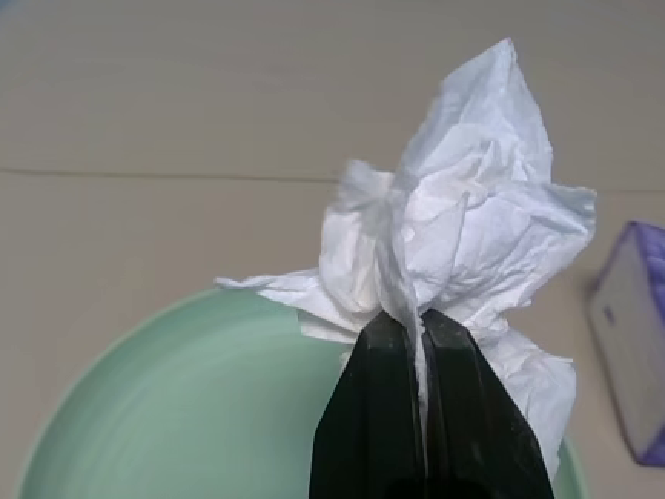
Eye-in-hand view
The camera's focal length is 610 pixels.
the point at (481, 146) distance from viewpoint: 5.2 inches
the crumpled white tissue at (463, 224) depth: 4.8 inches
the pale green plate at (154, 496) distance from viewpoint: 8.6 inches
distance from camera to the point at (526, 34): 23.3 inches
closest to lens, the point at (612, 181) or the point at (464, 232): the point at (464, 232)
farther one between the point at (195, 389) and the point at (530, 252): the point at (195, 389)
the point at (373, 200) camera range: 5.3 inches
